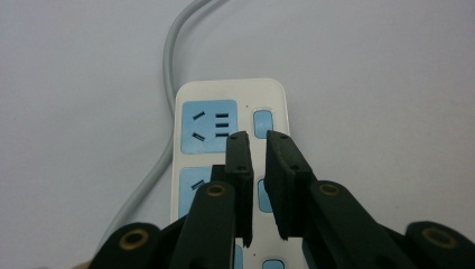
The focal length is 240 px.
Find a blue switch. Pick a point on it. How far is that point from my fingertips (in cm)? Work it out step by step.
Where the fingertips would meet: at (258, 150), depth ~ 11.4 cm
Blue switch: at (262, 114), depth ~ 15.1 cm
Forward = object depth - fingertip depth = 15.1 - 11.4 = 3.7 cm
Right of the fingertips ~ 0.6 cm
Down from the fingertips ~ -2.0 cm
Total distance = sqrt(forward**2 + right**2 + down**2) = sqrt(3.7**2 + 0.6**2 + (-2.0)**2) = 4.2 cm
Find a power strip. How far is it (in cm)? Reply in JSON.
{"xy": [223, 107], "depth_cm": 15.2}
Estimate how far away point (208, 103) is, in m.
0.153
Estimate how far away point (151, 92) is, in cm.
19.0
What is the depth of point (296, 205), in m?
0.075
